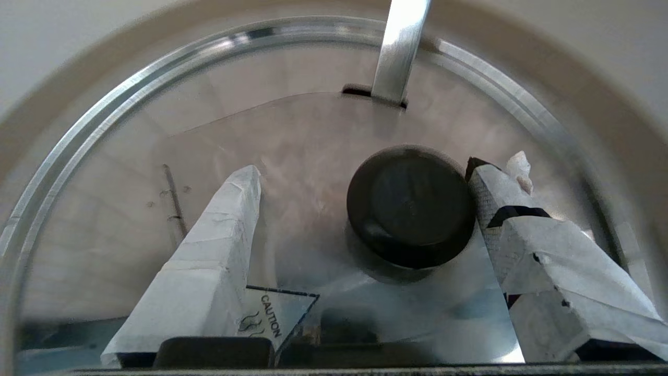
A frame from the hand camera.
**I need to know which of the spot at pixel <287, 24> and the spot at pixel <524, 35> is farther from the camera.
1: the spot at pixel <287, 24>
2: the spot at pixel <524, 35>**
2: the spot at pixel <524, 35>

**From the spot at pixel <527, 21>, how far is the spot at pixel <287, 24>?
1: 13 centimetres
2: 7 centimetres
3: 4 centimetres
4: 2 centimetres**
1: 13 centimetres

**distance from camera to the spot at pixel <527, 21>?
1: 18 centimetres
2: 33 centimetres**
1: 18 centimetres

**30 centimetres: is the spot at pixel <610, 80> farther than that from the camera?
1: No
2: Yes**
1: No

